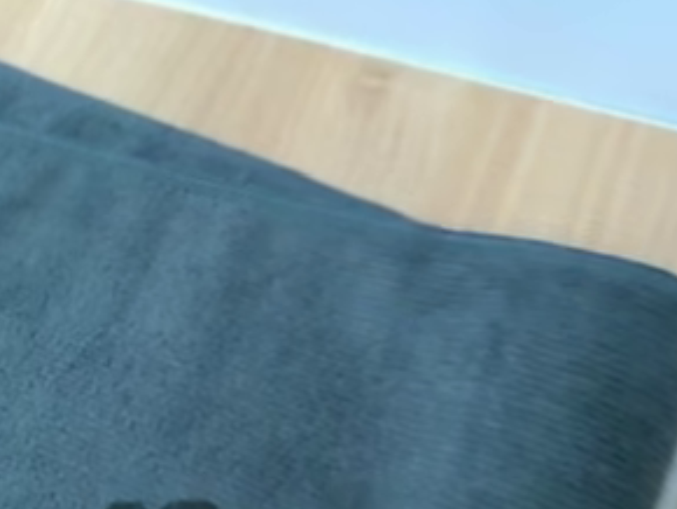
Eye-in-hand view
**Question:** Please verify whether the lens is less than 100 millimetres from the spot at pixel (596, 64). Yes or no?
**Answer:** No

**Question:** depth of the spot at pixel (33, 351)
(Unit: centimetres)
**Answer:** It's 25.9 centimetres away.

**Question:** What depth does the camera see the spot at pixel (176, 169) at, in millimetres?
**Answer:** Looks like 278 millimetres.

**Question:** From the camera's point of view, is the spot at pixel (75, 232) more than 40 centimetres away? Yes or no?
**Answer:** No

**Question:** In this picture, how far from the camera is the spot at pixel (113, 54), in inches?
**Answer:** Depth: 12.1 inches.

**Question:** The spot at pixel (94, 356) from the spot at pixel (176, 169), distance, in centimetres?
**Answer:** About 6.3 centimetres apart.

